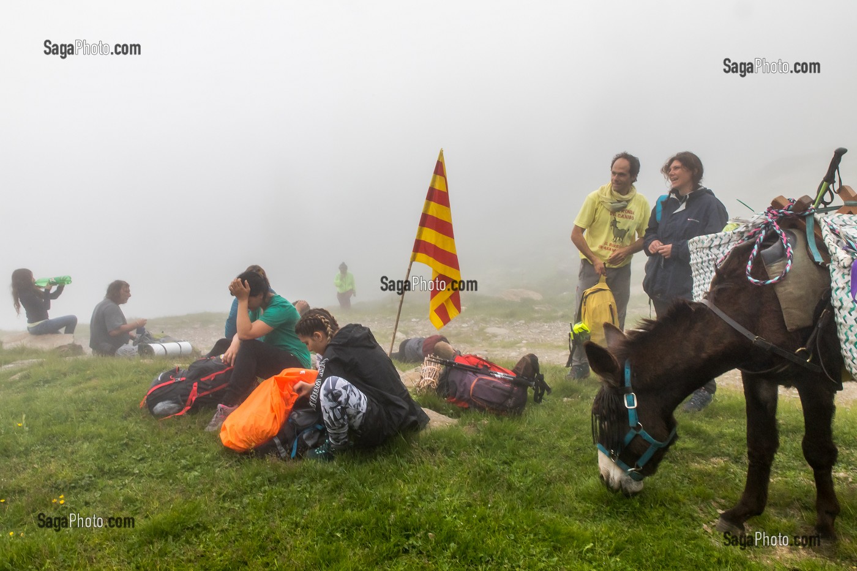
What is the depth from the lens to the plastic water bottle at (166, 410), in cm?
619.1
